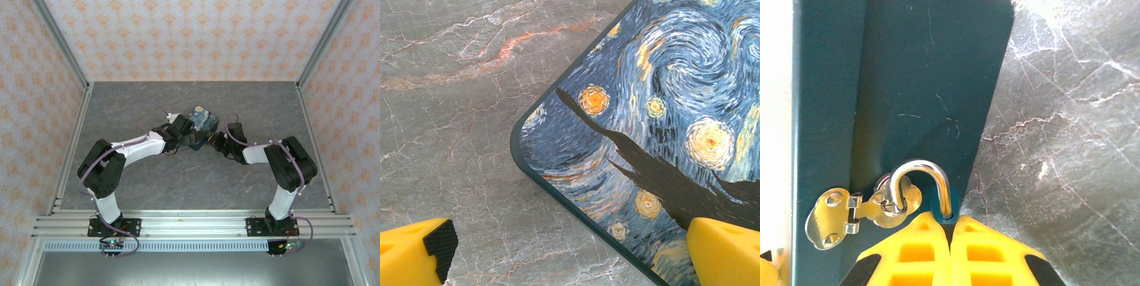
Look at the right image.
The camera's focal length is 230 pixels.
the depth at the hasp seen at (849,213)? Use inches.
3.0in or so.
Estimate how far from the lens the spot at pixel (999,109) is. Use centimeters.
Maybe 10.1cm.
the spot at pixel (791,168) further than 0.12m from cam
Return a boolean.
false
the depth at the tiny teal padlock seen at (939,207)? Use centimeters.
Depth: 8.8cm.
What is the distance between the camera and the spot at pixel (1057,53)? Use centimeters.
8.1cm from the camera.
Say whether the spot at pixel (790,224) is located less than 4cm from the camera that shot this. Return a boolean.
false
